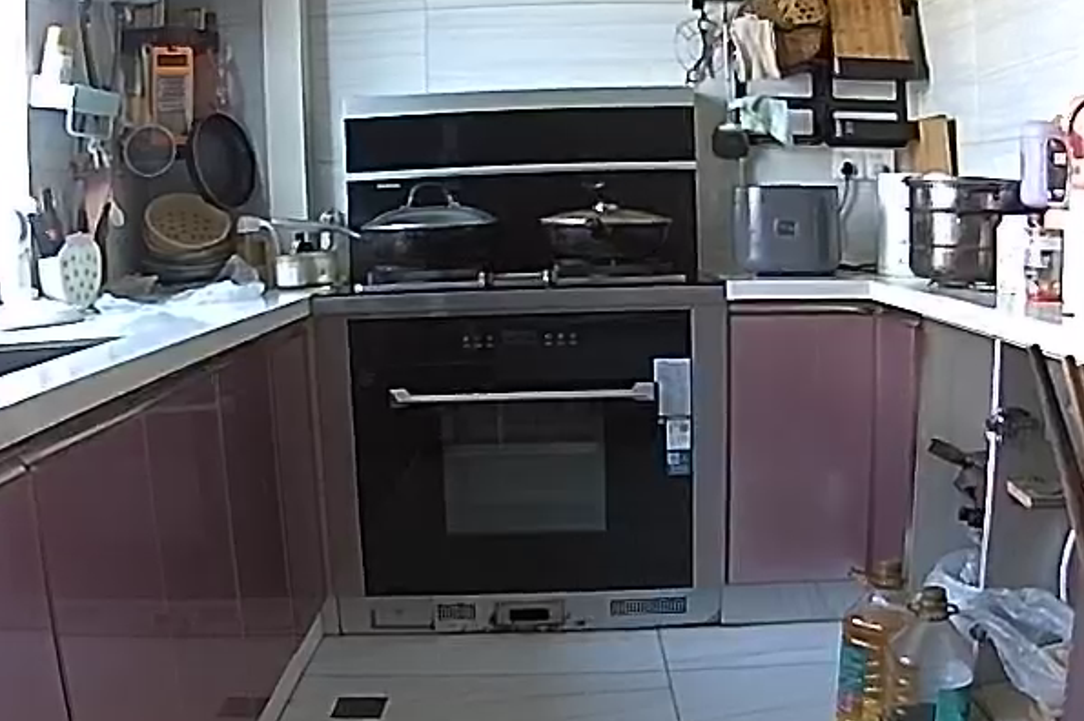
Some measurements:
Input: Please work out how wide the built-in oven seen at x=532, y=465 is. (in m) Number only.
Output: 0.86
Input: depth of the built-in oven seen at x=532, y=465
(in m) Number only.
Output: 2.51
